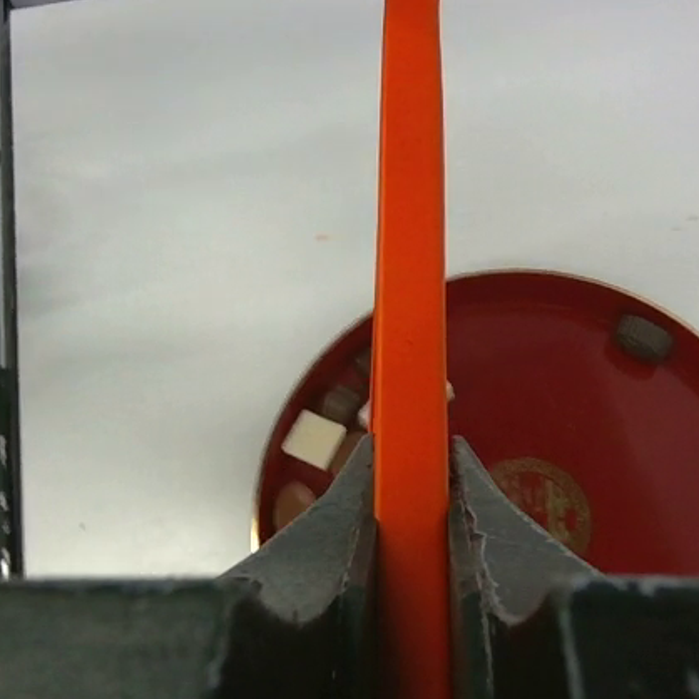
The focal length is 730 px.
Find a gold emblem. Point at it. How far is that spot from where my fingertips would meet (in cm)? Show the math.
Where the fingertips would meet: at (415, 448), depth ≈ 15.0 cm
Gold emblem: at (537, 485), depth ≈ 41.6 cm
Ahead = object depth - fingertip depth = 41.6 - 15.0 = 26.6 cm
Right of the fingertips ≈ 6.8 cm
Down from the fingertips ≈ 5.1 cm
Total distance = √(ahead² + right² + down²) = √(26.6² + 6.8² + 5.1²) = 27.9 cm
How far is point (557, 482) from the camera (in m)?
0.42
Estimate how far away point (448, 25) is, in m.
0.58
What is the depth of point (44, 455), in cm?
42.3
